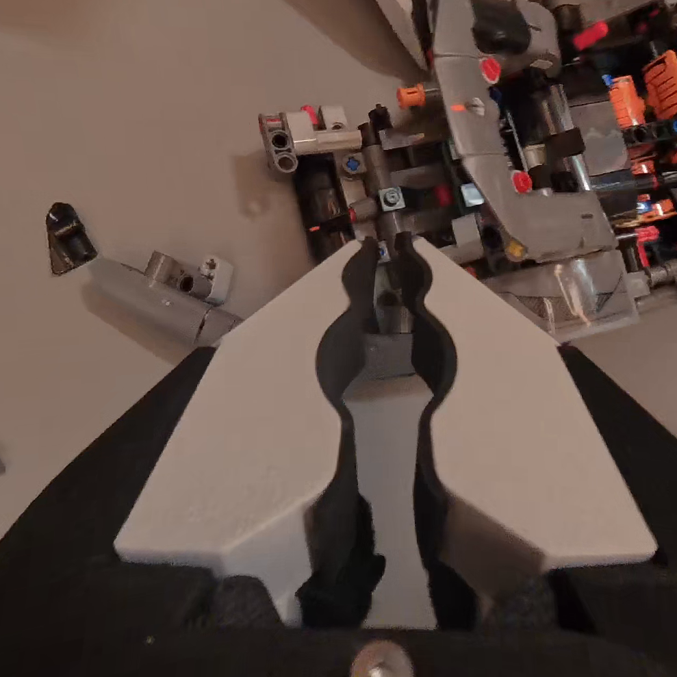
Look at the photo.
Does point 284,300 sit beyond the 5 cm mark from the camera? (Y/N) Y
Does the camera see point 304,384 from a shorter distance than point 392,334? (Y/N) Y
how far between point 284,300 and point 304,384
Report lengths in cm. 2.4 cm
Is point 608,229 at a shallower depth than point 335,485? (Y/N) N
